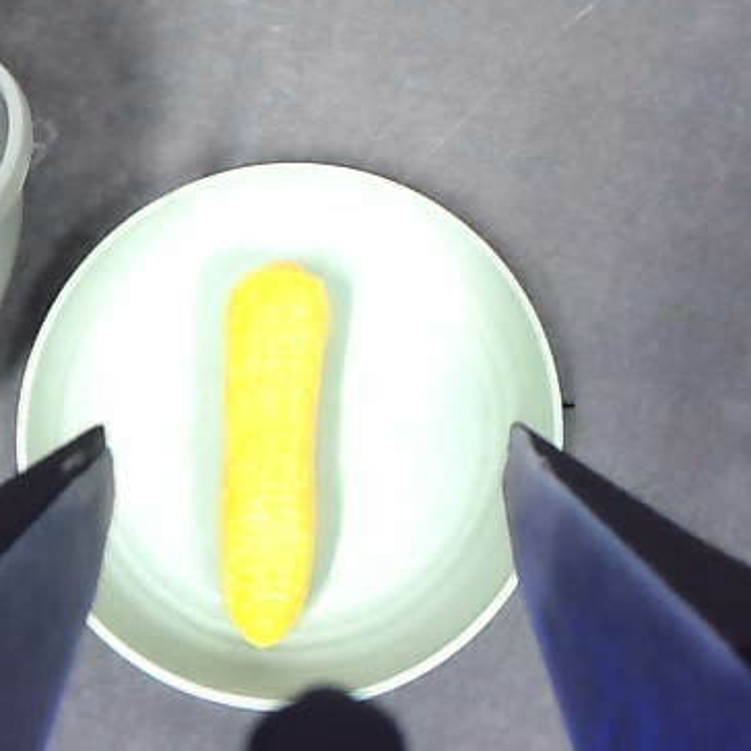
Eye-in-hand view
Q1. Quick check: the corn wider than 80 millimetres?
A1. No

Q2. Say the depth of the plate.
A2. 369 millimetres

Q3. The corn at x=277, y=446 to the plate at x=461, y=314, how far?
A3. 95 millimetres

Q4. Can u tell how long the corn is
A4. 134 millimetres

